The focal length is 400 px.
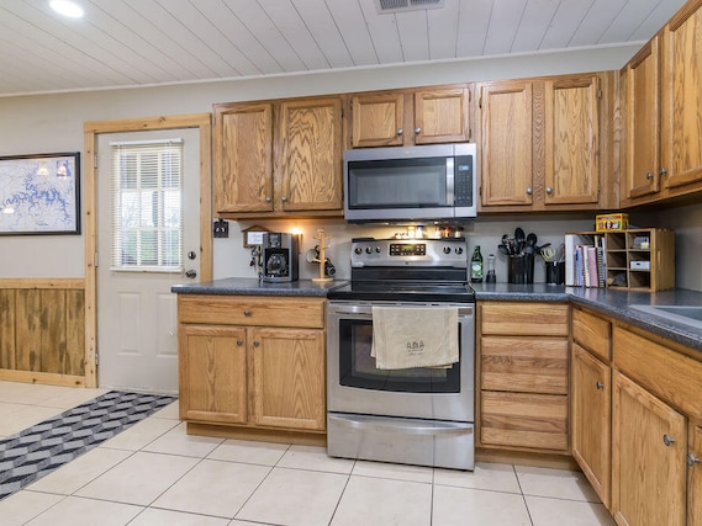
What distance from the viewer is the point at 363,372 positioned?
211cm

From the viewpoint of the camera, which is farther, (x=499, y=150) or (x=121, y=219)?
(x=121, y=219)

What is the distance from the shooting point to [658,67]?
1.74 m

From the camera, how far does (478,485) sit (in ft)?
6.14

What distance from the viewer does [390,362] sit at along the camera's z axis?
1.98 meters

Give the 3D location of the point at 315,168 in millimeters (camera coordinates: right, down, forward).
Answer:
(-227, -606, 2525)

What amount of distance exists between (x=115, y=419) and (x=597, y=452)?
9.09 ft

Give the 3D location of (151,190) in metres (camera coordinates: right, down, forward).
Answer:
(-1.57, -0.57, 3.12)

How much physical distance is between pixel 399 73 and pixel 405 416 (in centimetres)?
222

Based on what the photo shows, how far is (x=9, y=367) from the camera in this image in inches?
133

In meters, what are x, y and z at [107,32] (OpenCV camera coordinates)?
(-1.45, -1.38, 2.38)

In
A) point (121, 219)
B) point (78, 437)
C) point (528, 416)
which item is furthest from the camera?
point (121, 219)

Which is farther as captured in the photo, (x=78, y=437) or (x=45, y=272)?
(x=45, y=272)

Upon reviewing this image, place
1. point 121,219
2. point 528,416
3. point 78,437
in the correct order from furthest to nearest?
1. point 121,219
2. point 78,437
3. point 528,416

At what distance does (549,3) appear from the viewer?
2.05 m

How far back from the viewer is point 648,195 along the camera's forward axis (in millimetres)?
1885

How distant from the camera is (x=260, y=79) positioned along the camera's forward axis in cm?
295

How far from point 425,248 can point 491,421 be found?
108 cm

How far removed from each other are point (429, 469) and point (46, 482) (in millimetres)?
1871

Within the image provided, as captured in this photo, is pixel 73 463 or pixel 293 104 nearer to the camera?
pixel 73 463

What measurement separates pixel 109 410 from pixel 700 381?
10.5ft

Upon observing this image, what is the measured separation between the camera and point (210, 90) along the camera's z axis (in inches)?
119

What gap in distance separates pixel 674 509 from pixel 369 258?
1873 millimetres
